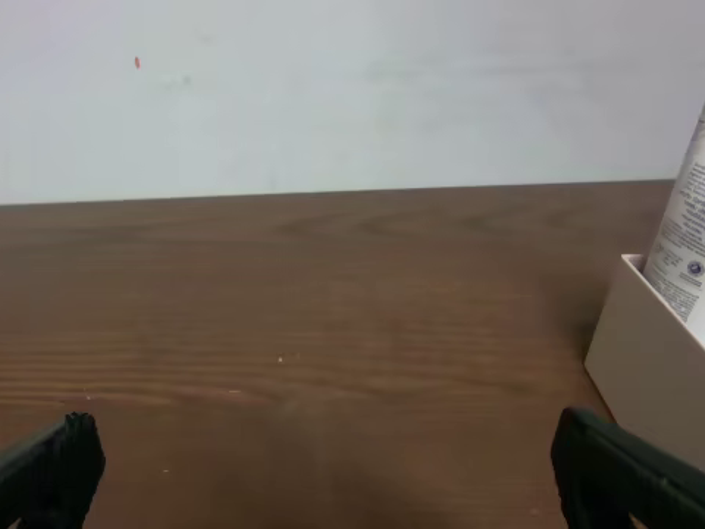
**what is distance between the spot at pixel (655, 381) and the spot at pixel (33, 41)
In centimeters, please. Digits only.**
64.3

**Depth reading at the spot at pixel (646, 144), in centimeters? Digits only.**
61.6

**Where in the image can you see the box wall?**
(679, 384)

